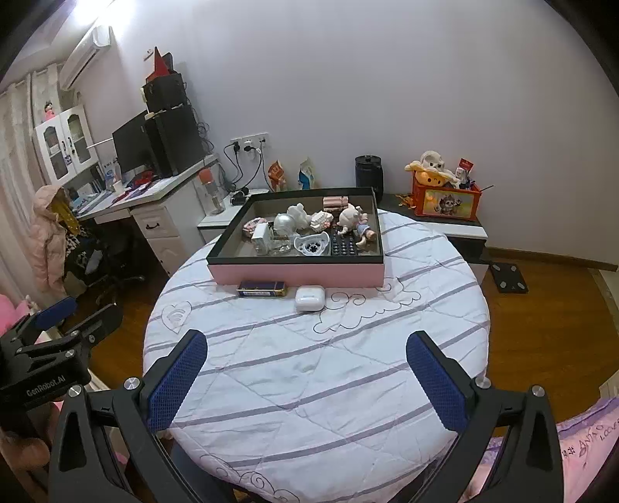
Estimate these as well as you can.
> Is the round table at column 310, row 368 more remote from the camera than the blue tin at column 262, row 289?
No
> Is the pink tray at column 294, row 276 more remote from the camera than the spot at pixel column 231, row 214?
No
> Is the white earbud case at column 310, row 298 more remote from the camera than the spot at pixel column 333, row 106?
No
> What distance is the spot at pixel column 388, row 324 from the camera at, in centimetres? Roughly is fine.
29 cm
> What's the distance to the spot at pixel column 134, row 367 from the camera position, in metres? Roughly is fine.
1.07 m
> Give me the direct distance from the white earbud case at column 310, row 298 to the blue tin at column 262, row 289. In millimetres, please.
80 mm
